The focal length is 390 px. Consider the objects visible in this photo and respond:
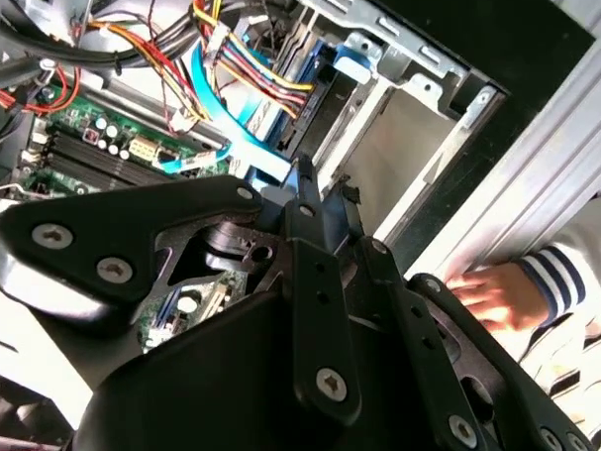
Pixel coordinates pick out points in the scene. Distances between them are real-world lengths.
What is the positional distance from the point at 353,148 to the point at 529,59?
200 mm

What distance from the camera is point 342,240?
13.2 centimetres

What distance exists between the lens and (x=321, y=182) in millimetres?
211

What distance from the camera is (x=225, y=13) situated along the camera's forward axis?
23.9 centimetres

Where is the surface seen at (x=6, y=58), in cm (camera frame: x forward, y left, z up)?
(24.7, 18.9, 10.7)

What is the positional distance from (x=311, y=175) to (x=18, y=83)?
0.771ft

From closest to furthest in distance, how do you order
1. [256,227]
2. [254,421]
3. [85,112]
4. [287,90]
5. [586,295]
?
1. [254,421]
2. [256,227]
3. [287,90]
4. [85,112]
5. [586,295]

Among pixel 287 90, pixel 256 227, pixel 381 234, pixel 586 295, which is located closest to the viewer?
pixel 256 227

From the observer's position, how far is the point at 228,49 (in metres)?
0.167

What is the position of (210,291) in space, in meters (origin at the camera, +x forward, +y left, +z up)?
(0.422, 0.097, -0.071)

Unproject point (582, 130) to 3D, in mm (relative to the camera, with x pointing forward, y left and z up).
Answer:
(379, -276, 93)

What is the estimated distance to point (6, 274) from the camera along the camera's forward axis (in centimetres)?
6.3

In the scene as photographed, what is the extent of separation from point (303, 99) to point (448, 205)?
91 millimetres

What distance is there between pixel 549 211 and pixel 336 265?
1.379 feet

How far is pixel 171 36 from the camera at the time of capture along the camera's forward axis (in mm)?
254

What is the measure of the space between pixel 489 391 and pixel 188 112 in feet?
0.947

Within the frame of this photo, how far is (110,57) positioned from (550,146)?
39.9 cm

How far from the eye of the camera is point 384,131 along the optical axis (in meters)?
0.312

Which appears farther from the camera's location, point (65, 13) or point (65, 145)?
point (65, 145)

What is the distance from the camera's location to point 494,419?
0.090 meters

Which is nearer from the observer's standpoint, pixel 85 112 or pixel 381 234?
pixel 381 234

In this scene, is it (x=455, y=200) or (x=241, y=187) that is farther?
(x=455, y=200)

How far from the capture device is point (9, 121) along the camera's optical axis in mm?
302
